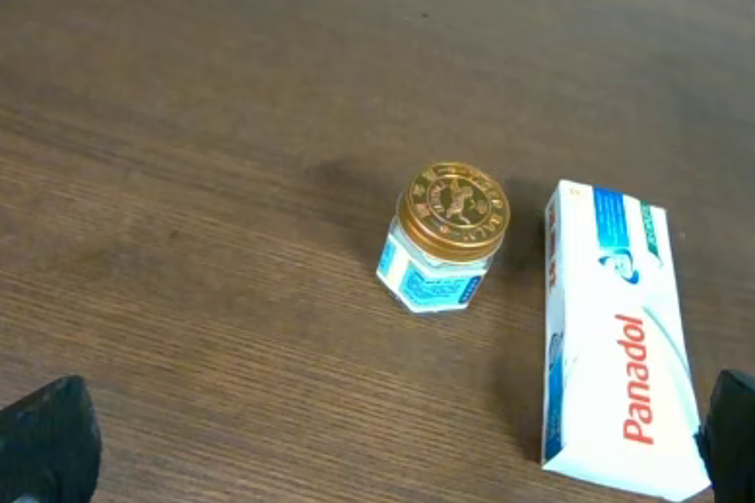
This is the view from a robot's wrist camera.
Q1. Are my fingertips within 10 centimeters of the round gold-coloured disc at (455,204)?
A1. nope

Q2. how much do we shift the wrist sideways to center the fingers on the Panadol box at (620,395)
A rough figure will do.
A2. right by 7 centimeters

Q3. How far does the arm still need to advance before the fingertips are even with the Panadol box at (620,395)? A rough figure will do.
A3. approximately 9 centimeters

